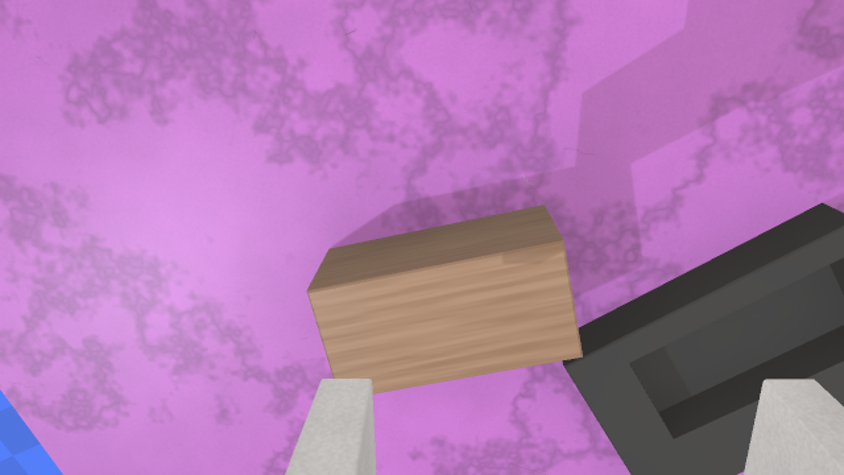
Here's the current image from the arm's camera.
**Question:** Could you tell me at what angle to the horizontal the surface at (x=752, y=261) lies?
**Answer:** Approximately 90°.

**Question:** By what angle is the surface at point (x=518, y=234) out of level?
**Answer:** Approximately 90°.

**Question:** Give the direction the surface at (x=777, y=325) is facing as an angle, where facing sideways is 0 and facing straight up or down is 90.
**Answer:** Approximately 90°.

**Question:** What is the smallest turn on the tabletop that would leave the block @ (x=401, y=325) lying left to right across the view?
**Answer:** Approximately 13°.

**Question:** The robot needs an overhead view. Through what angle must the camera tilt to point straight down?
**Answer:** Approximately 19°.

